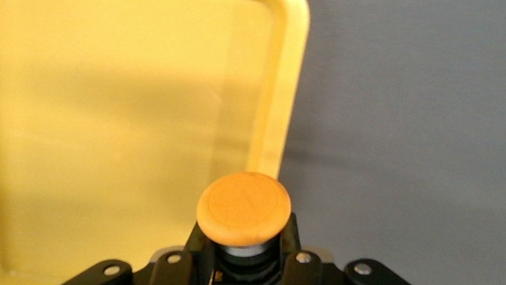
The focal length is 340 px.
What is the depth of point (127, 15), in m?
0.251
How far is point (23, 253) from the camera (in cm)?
31.5
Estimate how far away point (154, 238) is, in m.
0.304
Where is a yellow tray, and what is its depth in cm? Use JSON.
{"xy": [139, 60], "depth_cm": 25.9}
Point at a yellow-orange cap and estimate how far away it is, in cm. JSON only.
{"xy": [245, 207], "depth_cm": 13.6}
